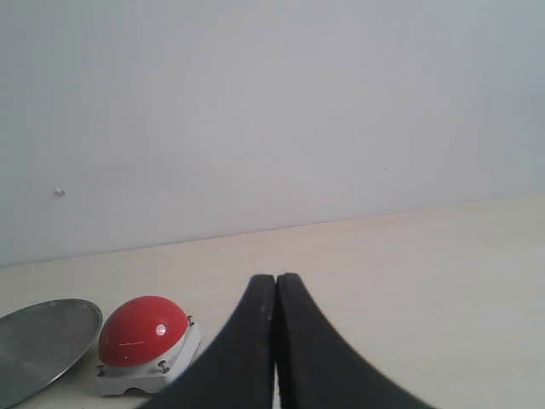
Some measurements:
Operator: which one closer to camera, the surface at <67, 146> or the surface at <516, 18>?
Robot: the surface at <516, 18>
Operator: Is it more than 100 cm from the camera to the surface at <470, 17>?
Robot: no
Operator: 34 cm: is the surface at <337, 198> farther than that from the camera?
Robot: yes
